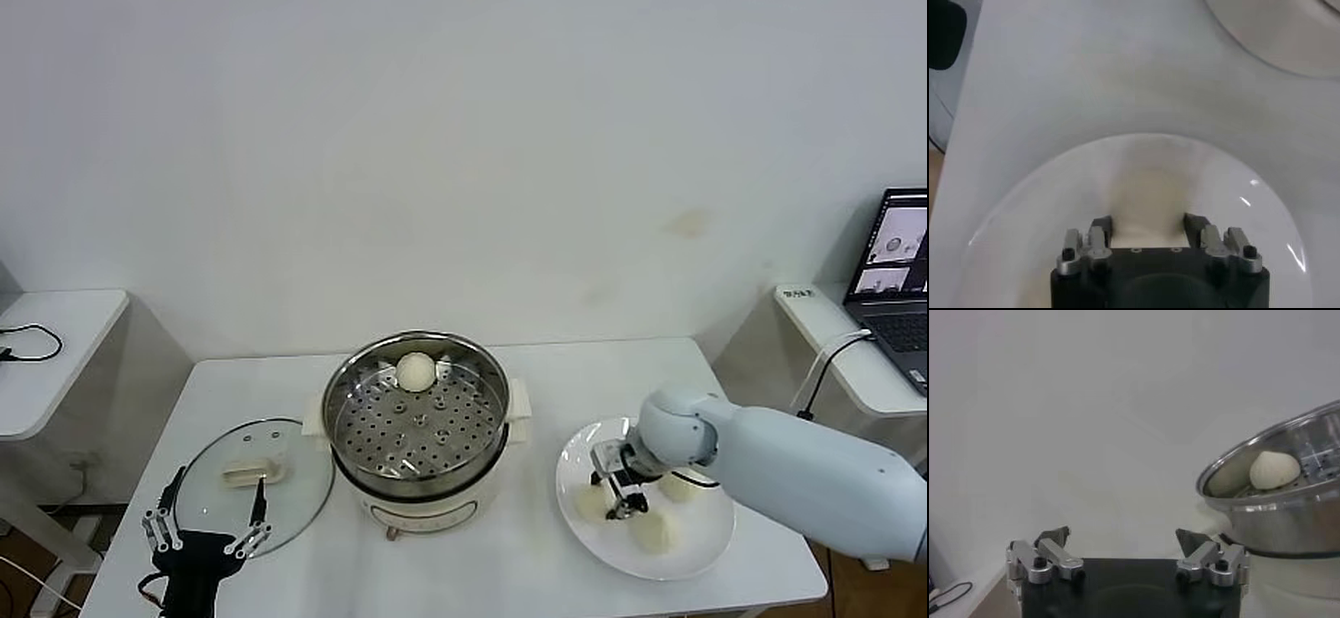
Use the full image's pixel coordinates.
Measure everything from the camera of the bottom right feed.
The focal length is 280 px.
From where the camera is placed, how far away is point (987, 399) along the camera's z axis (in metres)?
0.68

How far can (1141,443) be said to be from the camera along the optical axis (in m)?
0.68

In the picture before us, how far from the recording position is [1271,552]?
30.5 centimetres

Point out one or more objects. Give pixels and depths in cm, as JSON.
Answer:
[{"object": "steamer", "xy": [1300, 489], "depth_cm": 25.7}]

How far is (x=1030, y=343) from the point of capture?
65.8 centimetres

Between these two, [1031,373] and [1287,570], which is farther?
[1031,373]

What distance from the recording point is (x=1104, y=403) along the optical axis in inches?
26.41

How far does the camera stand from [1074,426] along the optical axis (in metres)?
0.68

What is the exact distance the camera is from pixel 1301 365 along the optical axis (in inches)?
25.40

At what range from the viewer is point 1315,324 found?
0.63 meters

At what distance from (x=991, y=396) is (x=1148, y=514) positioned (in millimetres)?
503

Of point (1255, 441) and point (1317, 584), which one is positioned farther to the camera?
point (1255, 441)

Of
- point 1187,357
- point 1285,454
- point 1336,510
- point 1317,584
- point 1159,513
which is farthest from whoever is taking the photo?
point 1159,513

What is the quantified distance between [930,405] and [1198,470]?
2.339ft

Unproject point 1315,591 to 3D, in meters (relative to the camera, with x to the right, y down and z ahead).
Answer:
(0.191, 0.135, 0.303)

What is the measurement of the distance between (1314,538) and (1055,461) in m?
0.57

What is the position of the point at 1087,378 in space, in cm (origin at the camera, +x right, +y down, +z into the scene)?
(-11.5, -20.7, 66.5)

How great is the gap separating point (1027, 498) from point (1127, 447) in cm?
29.5
